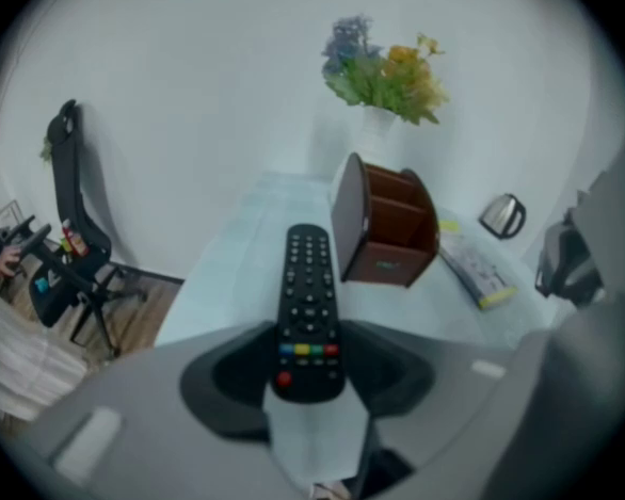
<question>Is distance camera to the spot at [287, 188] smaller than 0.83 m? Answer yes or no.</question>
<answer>Yes</answer>
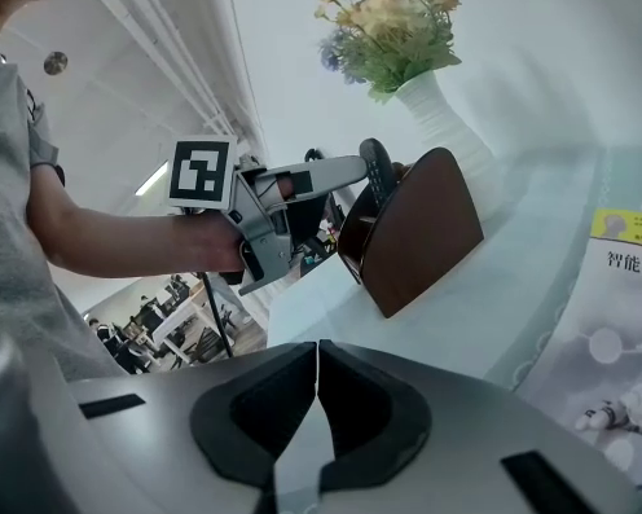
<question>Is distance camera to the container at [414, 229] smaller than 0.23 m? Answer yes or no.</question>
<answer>Yes</answer>
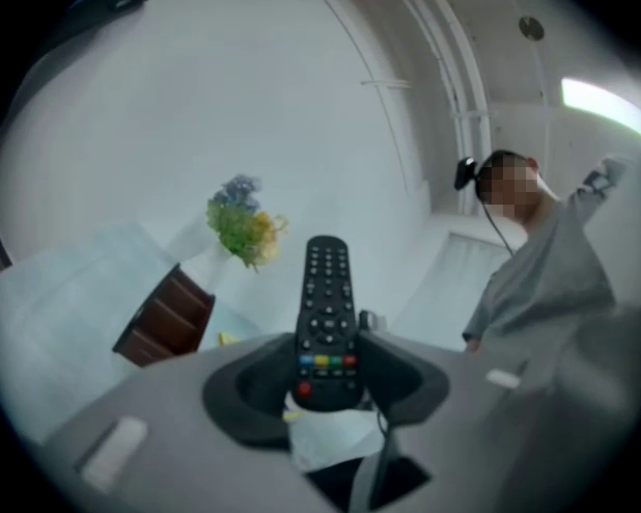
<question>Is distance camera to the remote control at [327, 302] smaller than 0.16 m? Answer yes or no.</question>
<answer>Yes</answer>
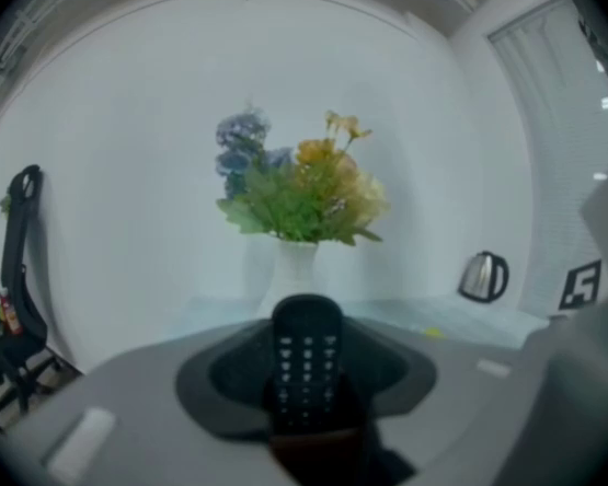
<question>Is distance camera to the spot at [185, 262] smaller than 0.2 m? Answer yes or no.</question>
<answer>No</answer>
